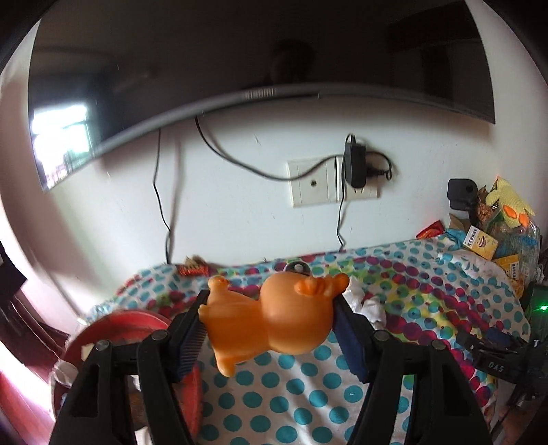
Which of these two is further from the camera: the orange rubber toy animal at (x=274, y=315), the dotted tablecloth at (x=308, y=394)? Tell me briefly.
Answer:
That's the dotted tablecloth.
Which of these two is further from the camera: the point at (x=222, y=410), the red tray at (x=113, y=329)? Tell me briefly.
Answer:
That's the red tray at (x=113, y=329).
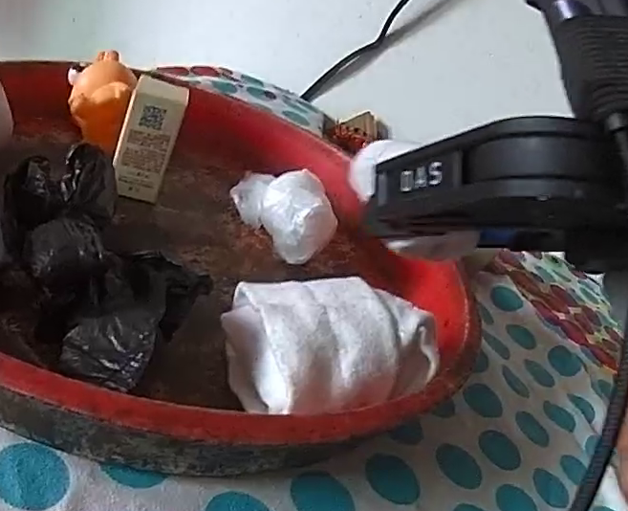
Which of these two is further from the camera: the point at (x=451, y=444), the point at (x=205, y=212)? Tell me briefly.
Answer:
That's the point at (x=205, y=212).
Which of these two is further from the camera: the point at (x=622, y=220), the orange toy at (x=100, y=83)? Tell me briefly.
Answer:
That's the orange toy at (x=100, y=83).
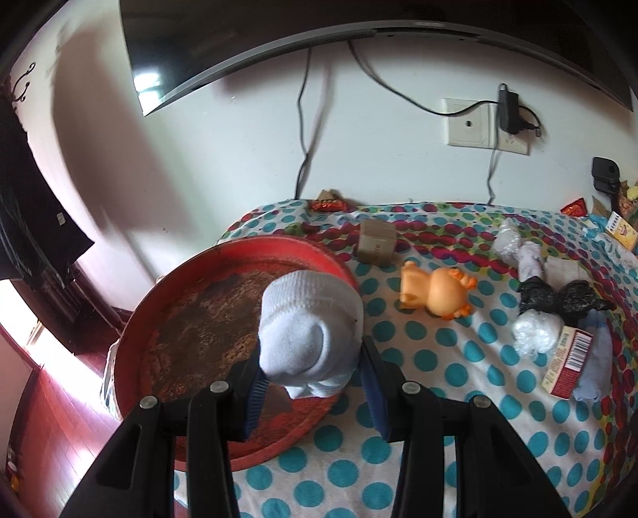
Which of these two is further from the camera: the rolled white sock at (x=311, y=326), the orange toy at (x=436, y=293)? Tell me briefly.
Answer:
That's the orange toy.
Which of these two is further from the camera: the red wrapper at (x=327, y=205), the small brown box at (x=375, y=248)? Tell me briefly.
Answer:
That's the red wrapper.
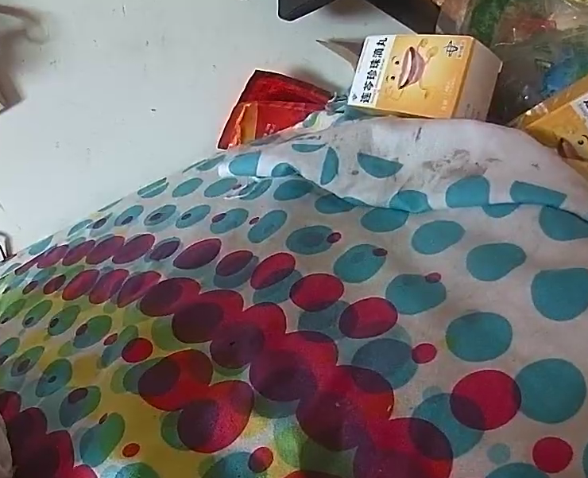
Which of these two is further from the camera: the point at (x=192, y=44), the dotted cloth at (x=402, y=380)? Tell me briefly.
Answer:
That's the point at (x=192, y=44).
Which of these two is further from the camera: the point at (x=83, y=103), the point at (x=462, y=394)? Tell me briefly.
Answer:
That's the point at (x=83, y=103).
